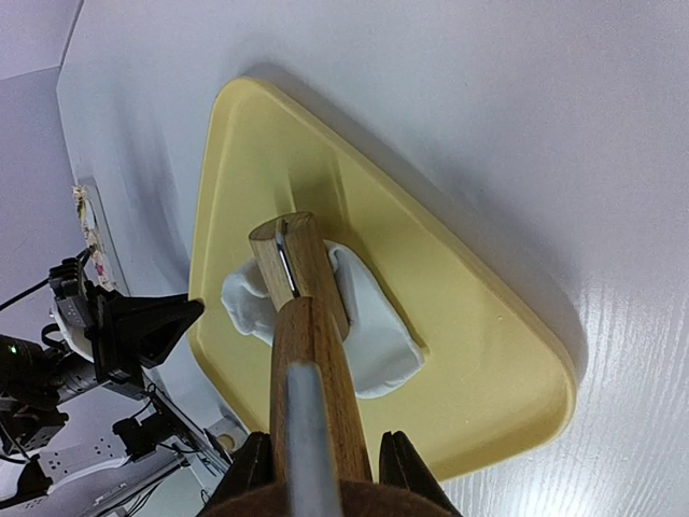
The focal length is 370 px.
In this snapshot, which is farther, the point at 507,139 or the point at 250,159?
the point at 250,159

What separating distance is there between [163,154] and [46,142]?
62.6 centimetres

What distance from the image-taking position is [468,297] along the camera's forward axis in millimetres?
131

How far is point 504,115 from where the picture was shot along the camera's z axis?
9.8cm

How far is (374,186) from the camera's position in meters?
0.141

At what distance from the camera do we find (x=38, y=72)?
0.538m

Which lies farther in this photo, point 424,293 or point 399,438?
point 424,293

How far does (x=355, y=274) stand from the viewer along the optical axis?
0.154 m

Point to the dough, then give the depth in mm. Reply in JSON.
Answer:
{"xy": [371, 324], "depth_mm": 158}

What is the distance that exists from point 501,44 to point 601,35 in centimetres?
3.0

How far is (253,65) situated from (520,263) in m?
0.145

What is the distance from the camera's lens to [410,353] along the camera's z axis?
0.506 ft

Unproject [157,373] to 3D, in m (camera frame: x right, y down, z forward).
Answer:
(-0.350, 0.224, 0.647)

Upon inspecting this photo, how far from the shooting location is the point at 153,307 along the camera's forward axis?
29.3cm

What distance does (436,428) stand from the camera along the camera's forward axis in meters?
0.169

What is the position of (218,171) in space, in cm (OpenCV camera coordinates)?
(-7.2, -5.2, 21.3)

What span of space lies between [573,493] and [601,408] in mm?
58
